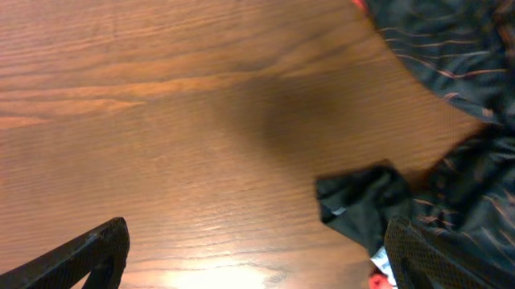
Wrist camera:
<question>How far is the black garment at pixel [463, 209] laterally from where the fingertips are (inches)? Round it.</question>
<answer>7 in to the right</answer>
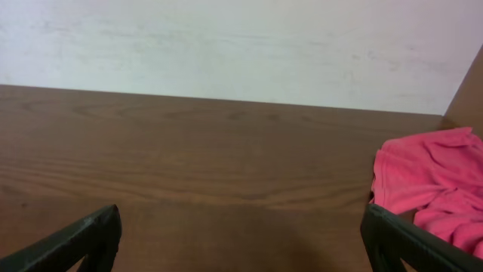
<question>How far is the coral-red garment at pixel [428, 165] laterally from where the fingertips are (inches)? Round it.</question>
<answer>12 in to the right</answer>
